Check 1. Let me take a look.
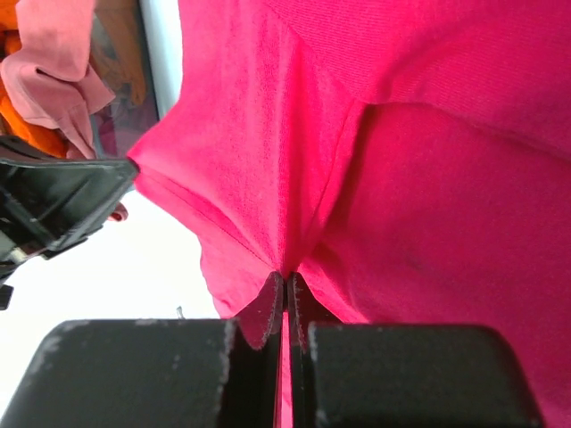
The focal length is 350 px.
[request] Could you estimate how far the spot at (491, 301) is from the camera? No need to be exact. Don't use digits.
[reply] Thirteen centimetres
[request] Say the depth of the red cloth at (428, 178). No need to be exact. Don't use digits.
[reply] Fourteen centimetres
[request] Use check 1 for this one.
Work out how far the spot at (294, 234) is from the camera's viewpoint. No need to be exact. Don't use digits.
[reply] Eighteen centimetres
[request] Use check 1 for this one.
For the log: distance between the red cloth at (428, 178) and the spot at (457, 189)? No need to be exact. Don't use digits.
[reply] One centimetre
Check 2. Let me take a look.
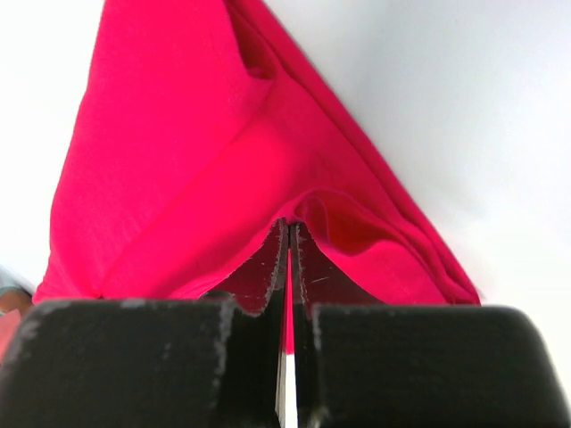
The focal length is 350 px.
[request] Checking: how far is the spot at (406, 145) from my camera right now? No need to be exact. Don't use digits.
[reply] Sixteen centimetres
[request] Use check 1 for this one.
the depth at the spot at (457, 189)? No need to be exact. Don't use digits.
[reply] Thirteen centimetres
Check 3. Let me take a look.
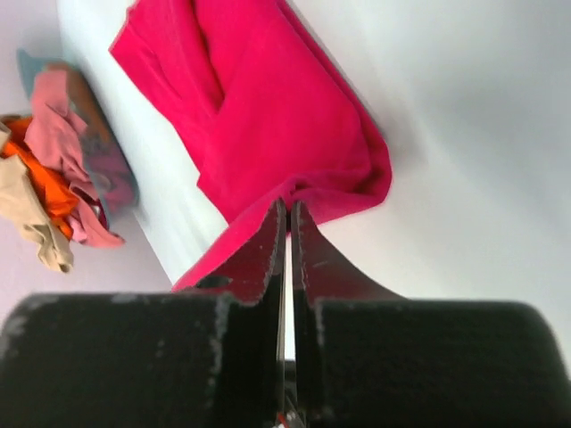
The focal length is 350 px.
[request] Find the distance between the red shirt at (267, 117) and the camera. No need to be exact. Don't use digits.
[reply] Twenty-nine centimetres
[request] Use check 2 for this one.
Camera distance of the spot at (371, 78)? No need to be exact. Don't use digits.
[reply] Fifteen centimetres
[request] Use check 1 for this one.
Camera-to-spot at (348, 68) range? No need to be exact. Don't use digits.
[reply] Fifteen centimetres
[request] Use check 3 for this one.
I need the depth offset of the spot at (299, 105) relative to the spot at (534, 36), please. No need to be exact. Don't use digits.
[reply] Twelve centimetres
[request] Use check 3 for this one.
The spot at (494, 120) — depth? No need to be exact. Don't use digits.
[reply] Seventeen centimetres
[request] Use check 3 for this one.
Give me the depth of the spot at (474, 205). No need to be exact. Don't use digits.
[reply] Nineteen centimetres
